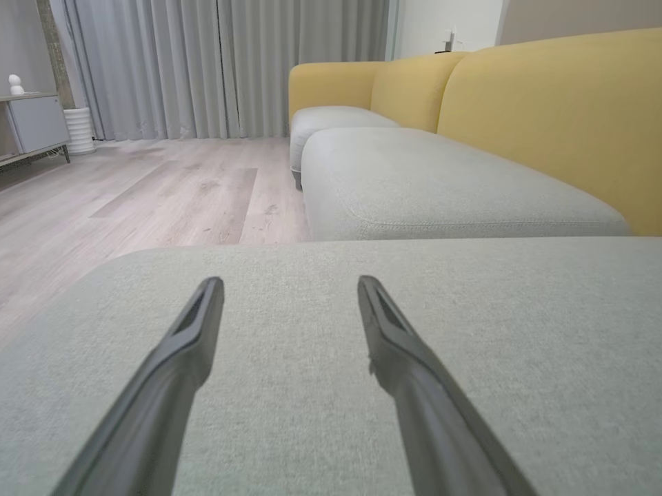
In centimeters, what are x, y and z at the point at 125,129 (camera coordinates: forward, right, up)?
(331.3, -214.6, 124.7)

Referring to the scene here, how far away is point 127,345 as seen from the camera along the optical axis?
9.62 inches

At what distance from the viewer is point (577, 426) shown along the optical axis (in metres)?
0.201

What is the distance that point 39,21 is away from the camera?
2.390 metres

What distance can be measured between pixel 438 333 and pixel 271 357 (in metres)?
0.129

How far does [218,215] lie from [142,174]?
99.2cm

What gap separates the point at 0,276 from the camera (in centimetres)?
95.3

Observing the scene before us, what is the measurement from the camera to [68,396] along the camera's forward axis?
200mm

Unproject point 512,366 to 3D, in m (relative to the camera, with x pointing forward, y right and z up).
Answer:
(0.239, 0.123, -0.081)

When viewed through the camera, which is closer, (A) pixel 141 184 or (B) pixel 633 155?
(B) pixel 633 155

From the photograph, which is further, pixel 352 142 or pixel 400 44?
pixel 400 44

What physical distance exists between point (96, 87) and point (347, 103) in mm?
2503

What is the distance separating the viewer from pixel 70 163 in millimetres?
2372

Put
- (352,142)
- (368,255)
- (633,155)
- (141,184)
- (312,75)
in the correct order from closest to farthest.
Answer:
(368,255) < (633,155) < (352,142) < (141,184) < (312,75)

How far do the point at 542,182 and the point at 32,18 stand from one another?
3.595 metres

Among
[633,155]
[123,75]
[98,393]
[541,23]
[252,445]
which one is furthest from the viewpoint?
[123,75]

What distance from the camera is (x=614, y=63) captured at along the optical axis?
0.787 meters

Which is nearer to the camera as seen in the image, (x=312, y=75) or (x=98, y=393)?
(x=98, y=393)

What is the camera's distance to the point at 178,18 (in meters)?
3.001

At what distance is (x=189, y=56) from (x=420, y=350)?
385.5 cm

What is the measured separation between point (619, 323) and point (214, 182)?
1978mm

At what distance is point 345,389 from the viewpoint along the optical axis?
21.4 cm

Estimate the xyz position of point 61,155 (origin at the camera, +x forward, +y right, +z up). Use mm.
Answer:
(2588, -2271, 796)
